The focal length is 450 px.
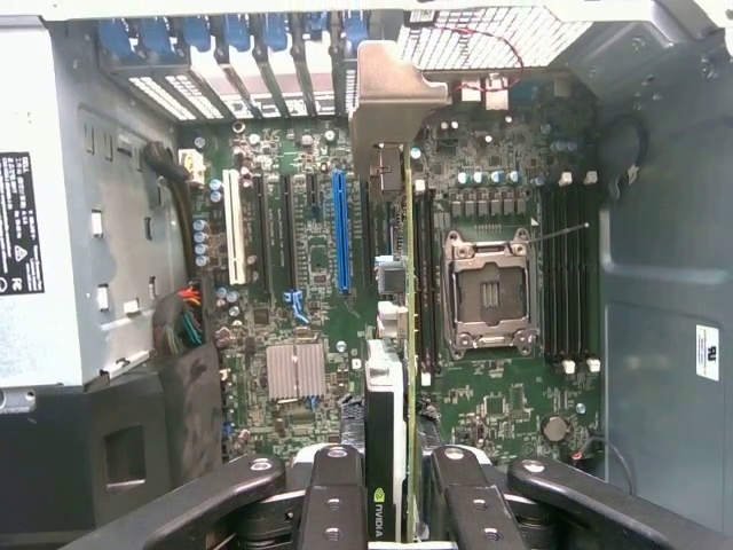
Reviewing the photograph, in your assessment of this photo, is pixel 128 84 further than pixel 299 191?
No

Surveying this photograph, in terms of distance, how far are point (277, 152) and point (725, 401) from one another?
0.33 meters

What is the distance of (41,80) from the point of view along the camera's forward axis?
202 millimetres

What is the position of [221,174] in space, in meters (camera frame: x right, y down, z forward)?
(-0.111, -0.081, 0.347)

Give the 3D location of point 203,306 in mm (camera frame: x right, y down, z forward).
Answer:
(-119, 19, 331)

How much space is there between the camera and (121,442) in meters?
0.22

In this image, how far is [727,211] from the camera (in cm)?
23.7

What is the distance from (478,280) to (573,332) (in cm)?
9.0

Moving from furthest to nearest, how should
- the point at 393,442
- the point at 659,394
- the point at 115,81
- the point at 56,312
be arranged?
the point at 659,394 > the point at 115,81 > the point at 56,312 > the point at 393,442

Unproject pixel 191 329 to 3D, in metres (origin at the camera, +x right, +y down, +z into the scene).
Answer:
(-0.124, 0.035, 0.320)

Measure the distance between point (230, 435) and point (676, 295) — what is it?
1.100 feet

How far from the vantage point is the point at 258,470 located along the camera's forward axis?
95mm

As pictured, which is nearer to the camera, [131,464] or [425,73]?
[131,464]

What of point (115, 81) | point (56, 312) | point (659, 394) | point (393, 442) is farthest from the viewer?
point (659, 394)

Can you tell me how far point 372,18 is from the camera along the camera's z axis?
0.756 feet

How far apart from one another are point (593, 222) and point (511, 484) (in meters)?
0.32

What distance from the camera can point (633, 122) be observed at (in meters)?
0.31

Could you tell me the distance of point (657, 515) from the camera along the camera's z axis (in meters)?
0.08

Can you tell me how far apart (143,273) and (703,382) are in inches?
13.51

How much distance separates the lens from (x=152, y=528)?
0.247ft

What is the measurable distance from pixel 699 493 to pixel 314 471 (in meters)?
0.28

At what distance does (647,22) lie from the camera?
0.728ft

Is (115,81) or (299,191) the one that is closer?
(115,81)
